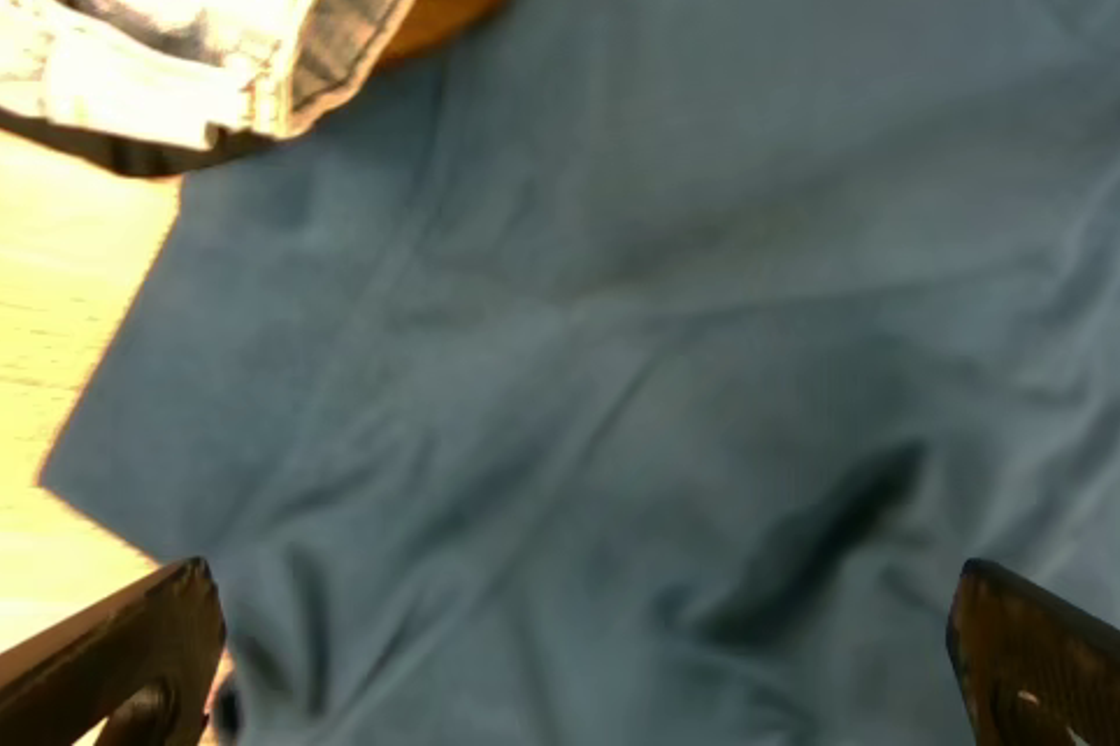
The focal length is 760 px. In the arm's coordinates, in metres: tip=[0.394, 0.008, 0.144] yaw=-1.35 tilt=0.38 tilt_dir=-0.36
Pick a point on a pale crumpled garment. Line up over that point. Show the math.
Pale crumpled garment: pixel (152, 3)
Going straight down, the gripper lands at: (484, 364)
Error right in the image ≈ -0.063 m
Error up in the image ≈ 0.083 m
Image right, in the arm's axes = (cos(yaw), sin(yaw)) = (cos(-1.35), sin(-1.35)) = (0.219, -0.976)
Image up, in the arm's axes = (-sin(yaw), cos(yaw)) = (0.976, 0.219)
Move = error right × image right + error up × image up = -0.063 × (0.219, -0.976) + 0.083 × (0.976, 0.219) = (0.067, 0.080) m
Target = tip + move = (0.394, 0.008) + (0.067, 0.080) = (0.461, 0.088) m
Distance to move = √(0.067² + 0.080²) = 0.104 m
Lined up to begin with (within 0.02 m)? 0.104 ≥ 0.02, so no
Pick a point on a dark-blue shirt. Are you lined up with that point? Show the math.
Dark-blue shirt: pixel (779, 328)
Going straight down, the gripper lands at: (484, 364)
Error right in the image ≈ 0.105 m
Error up in the image ≈ 0.009 m
Image right, in the arm's axes = (cos(yaw), sin(yaw)) = (cos(-1.35), sin(-1.35)) = (0.219, -0.976)
Image up, in the arm's axes = (-sin(yaw), cos(yaw)) = (0.976, 0.219)
Move = error right × image right + error up × image up = 0.105 × (0.219, -0.976) + 0.009 × (0.976, 0.219) = (0.032, -0.101) m
Target = tip + move = (0.394, 0.008) + (0.032, -0.101) = (0.426, -0.093) m
Distance to move = √(0.032² + (-0.101)²) = 0.106 m
Lined up (within 0.02 m)? 0.106 ≥ 0.02, so no
